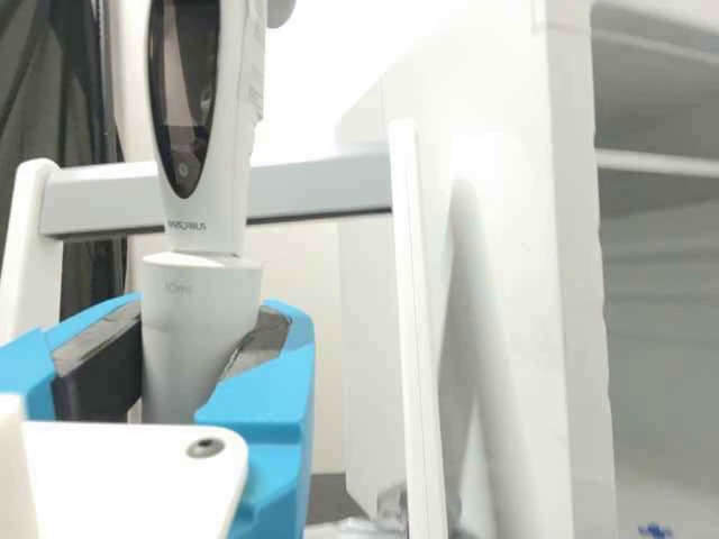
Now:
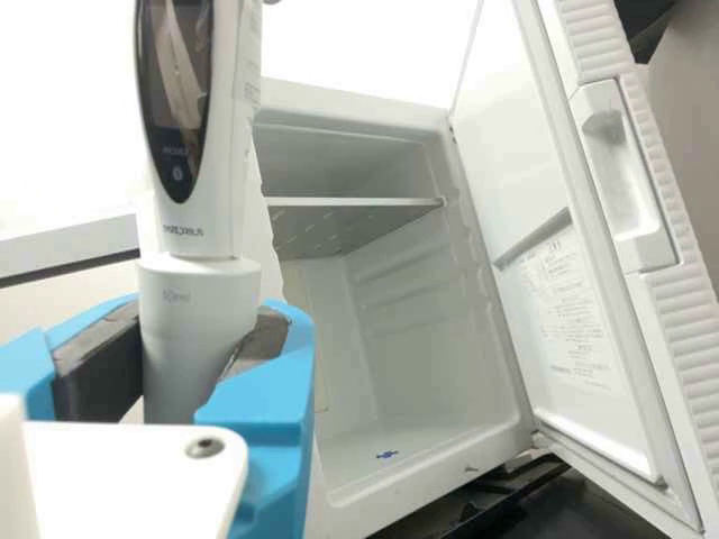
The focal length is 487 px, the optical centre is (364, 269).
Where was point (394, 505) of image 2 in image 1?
out of view
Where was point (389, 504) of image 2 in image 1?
out of view
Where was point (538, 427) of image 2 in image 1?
out of view
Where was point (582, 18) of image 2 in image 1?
out of view
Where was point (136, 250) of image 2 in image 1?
[385, 209]
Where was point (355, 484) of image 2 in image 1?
out of view
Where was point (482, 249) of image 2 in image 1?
out of view
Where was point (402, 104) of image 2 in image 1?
out of view
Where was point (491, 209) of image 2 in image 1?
out of view
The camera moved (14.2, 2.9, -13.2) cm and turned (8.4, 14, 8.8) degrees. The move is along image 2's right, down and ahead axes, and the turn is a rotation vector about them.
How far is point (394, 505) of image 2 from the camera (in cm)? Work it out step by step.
Same point in image 1: out of view, so can't triangulate
Depth: about 44.4 cm
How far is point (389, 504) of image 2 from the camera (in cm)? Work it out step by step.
Same point in image 1: out of view, so can't triangulate
Depth: about 44.2 cm
